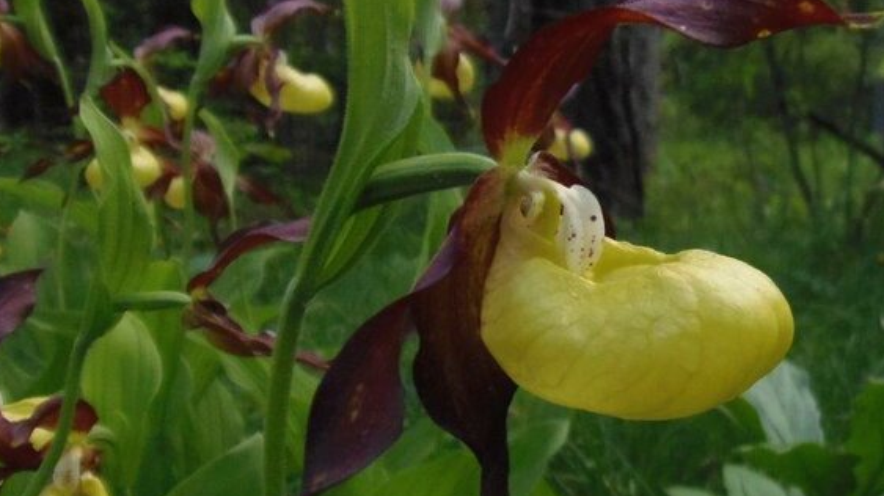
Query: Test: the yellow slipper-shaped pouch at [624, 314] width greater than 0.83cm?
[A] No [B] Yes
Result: B
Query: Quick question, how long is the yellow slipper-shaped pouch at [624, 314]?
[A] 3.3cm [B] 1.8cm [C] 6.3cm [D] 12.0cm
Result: A
